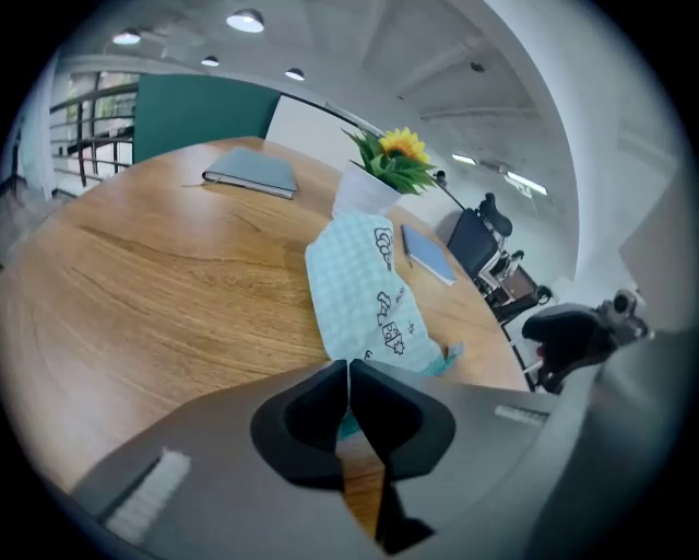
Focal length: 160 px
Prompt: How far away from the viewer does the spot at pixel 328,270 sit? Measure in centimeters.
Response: Maybe 13.5 centimeters.

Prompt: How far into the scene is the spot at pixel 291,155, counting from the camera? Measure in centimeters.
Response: Around 48.8 centimeters.

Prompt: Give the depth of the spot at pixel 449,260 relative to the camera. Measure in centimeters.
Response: Close to 57.0 centimeters.

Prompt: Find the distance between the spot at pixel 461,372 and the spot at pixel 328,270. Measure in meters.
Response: The distance is about 0.225 meters.

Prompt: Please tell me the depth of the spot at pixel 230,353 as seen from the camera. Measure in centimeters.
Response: 8.6 centimeters from the camera.

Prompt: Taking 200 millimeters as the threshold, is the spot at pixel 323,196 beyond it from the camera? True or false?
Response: true

